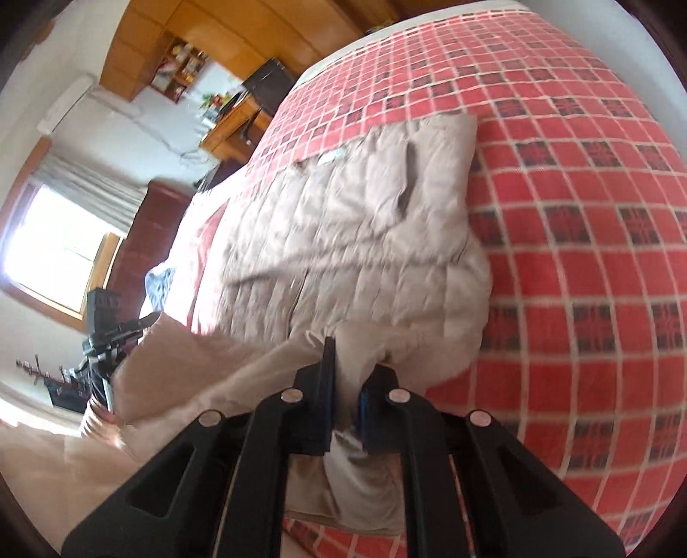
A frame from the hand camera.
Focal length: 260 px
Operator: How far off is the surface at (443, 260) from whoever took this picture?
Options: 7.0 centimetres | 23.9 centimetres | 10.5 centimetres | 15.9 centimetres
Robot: 23.9 centimetres
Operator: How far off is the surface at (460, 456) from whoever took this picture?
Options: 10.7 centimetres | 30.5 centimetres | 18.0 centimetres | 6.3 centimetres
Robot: 6.3 centimetres
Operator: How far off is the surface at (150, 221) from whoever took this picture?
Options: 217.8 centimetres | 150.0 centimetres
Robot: 217.8 centimetres
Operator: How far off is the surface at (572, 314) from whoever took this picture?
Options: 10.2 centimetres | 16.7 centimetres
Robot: 16.7 centimetres
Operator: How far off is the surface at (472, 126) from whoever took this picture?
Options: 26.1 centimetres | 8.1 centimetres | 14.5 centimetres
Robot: 26.1 centimetres
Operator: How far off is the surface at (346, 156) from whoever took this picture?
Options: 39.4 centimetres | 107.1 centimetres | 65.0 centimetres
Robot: 39.4 centimetres
